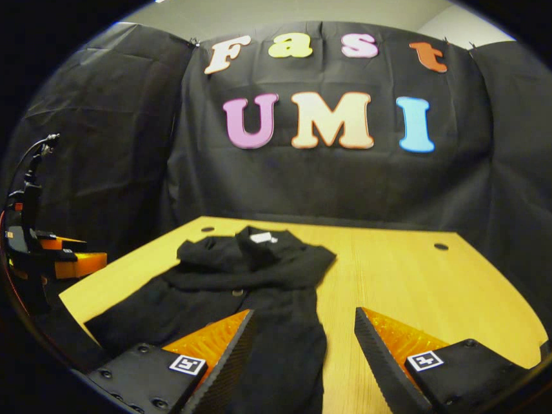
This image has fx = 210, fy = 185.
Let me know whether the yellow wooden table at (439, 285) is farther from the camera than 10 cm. yes
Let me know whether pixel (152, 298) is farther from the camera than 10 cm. yes
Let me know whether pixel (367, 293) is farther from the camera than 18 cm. yes
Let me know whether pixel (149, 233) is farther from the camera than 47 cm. yes
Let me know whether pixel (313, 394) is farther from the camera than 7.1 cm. yes
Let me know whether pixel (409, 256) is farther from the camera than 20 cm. yes
